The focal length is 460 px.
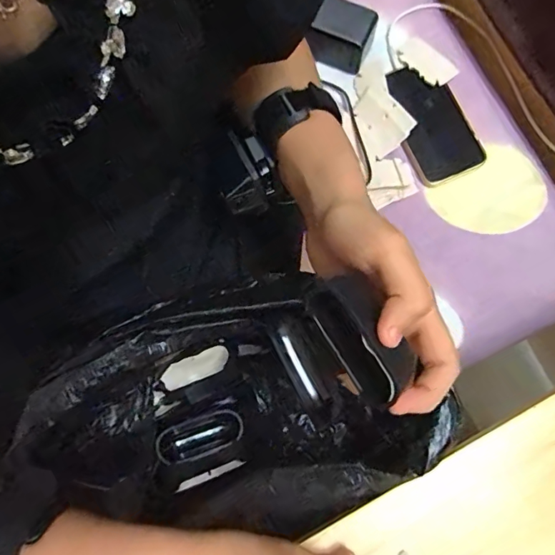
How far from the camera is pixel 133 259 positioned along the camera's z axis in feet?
1.230

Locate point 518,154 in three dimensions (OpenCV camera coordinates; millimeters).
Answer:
(262, -134, 499)

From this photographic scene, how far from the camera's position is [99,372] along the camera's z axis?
12.56 inches

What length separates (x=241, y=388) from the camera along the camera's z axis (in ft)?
1.246

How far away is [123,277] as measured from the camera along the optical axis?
37.2 cm

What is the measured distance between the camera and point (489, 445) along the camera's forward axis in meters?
0.377

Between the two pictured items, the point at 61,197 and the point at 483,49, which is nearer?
the point at 61,197

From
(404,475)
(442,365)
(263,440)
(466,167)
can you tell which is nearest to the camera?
(442,365)

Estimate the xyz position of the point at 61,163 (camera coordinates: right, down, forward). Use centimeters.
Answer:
(-15.6, -8.2, 33.1)

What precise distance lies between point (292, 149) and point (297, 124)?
20mm

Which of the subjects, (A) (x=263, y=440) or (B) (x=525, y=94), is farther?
(B) (x=525, y=94)

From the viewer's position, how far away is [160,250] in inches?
15.15

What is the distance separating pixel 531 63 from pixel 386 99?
149 mm

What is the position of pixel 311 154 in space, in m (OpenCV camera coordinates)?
(0.021, -0.078, 0.291)

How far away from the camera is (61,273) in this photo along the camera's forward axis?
1.145 ft

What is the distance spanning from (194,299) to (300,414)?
133 millimetres

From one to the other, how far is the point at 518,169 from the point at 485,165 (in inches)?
1.31

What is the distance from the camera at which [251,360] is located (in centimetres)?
37.9

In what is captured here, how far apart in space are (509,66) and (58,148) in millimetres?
495

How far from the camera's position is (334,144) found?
29.4 centimetres

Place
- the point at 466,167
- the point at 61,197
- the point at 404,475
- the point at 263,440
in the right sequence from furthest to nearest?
the point at 466,167 → the point at 263,440 → the point at 61,197 → the point at 404,475

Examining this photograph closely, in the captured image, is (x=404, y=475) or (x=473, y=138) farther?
(x=473, y=138)
